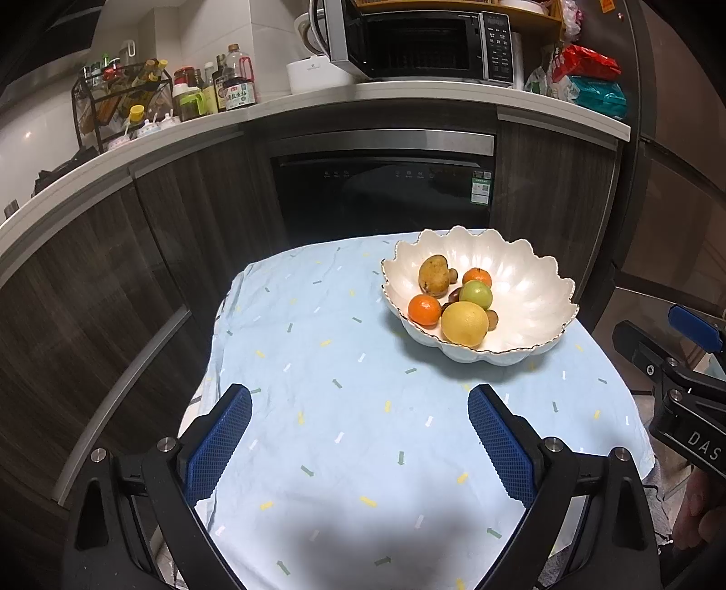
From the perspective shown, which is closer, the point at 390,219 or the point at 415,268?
the point at 415,268

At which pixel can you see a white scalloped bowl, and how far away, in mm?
(527, 291), 390 mm

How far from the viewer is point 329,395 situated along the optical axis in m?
0.31

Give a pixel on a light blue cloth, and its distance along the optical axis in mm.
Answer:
(345, 409), 296 mm

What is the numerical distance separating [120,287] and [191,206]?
244mm

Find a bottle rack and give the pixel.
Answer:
(123, 105)

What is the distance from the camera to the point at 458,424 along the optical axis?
10.49 inches

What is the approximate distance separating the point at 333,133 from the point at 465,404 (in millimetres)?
643

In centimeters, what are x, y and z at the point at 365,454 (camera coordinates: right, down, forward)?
(0.6, 14.6, 25.4)

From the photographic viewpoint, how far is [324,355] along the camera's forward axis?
0.36m

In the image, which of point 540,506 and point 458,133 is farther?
point 458,133

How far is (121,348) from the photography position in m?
0.40

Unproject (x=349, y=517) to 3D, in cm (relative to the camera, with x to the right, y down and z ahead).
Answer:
(-0.9, 19.0, 20.3)

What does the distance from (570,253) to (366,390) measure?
65.3 centimetres

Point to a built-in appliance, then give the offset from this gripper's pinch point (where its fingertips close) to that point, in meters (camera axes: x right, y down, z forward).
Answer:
(386, 200), offset (0.068, -0.312, 0.541)

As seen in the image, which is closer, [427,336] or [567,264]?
[427,336]

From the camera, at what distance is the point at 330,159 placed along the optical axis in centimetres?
63.7

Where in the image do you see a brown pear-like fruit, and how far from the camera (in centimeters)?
(434, 275), 40.2 centimeters

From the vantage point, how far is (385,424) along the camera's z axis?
0.28 metres

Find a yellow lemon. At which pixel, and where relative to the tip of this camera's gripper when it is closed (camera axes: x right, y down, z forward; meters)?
[464, 323], offset (0.123, -0.018, 0.179)

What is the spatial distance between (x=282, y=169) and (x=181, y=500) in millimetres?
799

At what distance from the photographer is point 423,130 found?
51.9cm

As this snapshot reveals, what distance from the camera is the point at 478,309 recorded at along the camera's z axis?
0.31m
